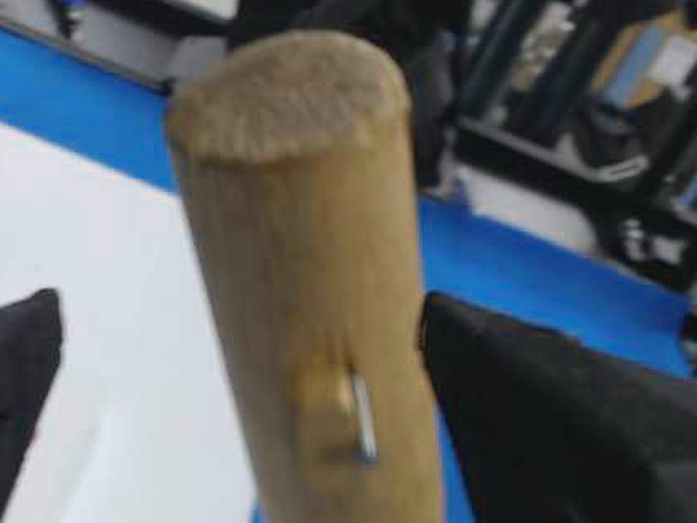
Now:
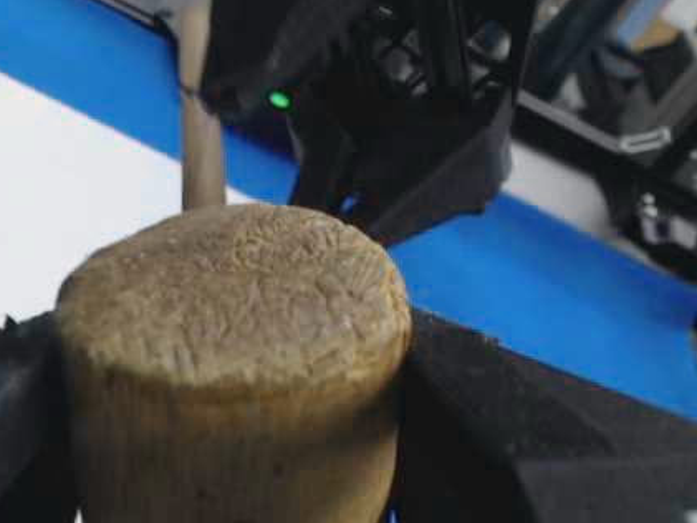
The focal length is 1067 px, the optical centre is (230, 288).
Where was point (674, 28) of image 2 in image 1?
[661, 84]
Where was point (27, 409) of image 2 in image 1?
on the gripper
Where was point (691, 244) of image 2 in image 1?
[673, 259]
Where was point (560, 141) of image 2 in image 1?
[544, 175]
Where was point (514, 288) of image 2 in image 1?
[508, 302]
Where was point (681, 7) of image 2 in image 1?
[667, 65]
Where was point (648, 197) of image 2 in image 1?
[631, 222]
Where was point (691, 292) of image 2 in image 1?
[675, 299]
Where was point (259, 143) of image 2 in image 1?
hidden
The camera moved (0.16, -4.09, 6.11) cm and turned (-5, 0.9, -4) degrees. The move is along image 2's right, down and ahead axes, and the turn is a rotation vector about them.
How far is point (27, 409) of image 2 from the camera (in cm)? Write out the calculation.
Same point in image 1: it moves with the camera, so can't triangulate
Depth: about 12.0 cm
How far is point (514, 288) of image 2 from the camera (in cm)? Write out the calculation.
Same point in image 1: (508, 302)
Lens distortion: small
Without the rotation = (508, 302) rotated by (5, -0.9, 4) degrees = (492, 228)
Disparity in y = 228 - 288 = -60 px
Pixels from centre = 228 - 288 = -60 px
Depth = (focal length * move down - pixels from centre * move ahead) / disparity = (1067 * (-4.09) - (-60) * 6.11) / (-60) = (-4364.03 - (-366.6)) / (-60) = -3997.43 / (-60) = 66.6 cm
